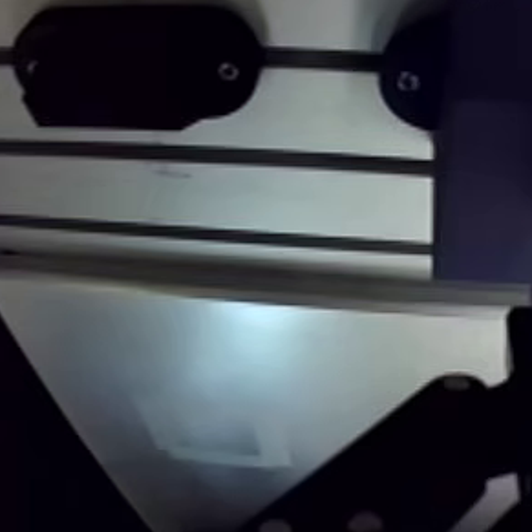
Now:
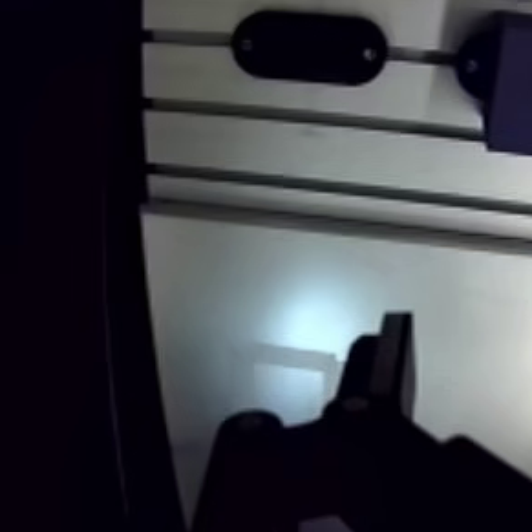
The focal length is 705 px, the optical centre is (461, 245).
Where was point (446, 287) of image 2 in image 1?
[395, 346]
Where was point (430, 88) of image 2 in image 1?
[343, 105]
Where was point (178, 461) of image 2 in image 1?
[111, 476]
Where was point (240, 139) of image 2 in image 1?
[72, 183]
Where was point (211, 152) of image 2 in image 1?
[40, 199]
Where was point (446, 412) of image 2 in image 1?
hidden
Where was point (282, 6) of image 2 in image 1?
out of view
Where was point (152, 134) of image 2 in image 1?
out of view
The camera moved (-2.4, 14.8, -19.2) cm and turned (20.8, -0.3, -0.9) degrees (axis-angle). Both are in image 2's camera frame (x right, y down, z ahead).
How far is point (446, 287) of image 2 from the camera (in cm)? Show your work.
Match in image 1: (395, 346)
Lens distortion: small
Without the rotation = (395, 346) rotated by (-20.8, 0.3, 0.9) degrees = (386, 634)
Disparity in y = 634 − 287 = 347 px
Pixels from centre = 634 − 245 = 389 px
Depth = (focal length × move down − pixels from centre × move ahead) ÷ disparity = (705 × 14.8 − 389 × (-19.2)) ÷ 347 = (10434 − (-7468.8)) ÷ 347 = 17902.8 ÷ 347 = 51.6 cm
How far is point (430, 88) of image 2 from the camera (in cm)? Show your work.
Match in image 1: (343, 105)
Lens distortion: small
Without the rotation = (343, 105) rotated by (-20.8, 0.3, 0.9) degrees = (348, 362)
Disparity in y = 362 − 88 = 274 px
Pixels from centre = 362 − 245 = 117 px
Depth = (focal length × move down − pixels from centre × move ahead) ÷ disparity = (705 × 14.8 − 117 × (-19.2)) ÷ 274 = (10434 − (-2246.4)) ÷ 274 = 12680.4 ÷ 274 = 46.3 cm
